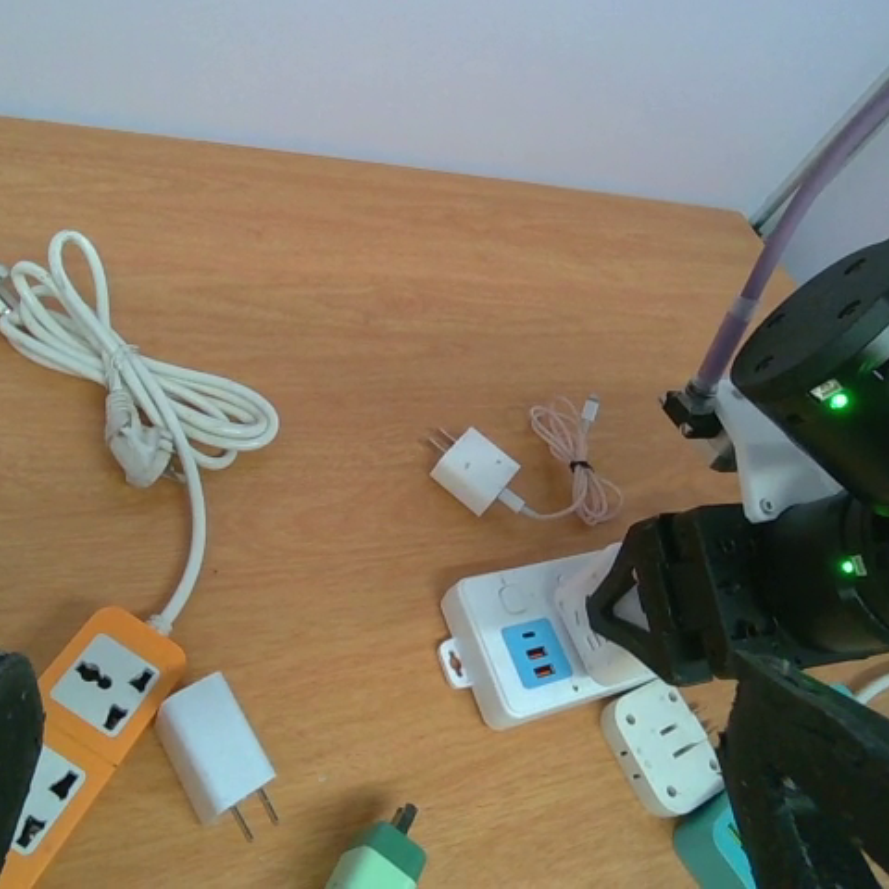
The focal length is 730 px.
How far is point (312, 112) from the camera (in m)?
0.610
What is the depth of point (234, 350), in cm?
48.1
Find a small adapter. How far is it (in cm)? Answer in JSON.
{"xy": [223, 767], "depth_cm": 29.1}
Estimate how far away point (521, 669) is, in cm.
38.0
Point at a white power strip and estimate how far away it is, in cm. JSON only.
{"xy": [512, 652], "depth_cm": 38.4}
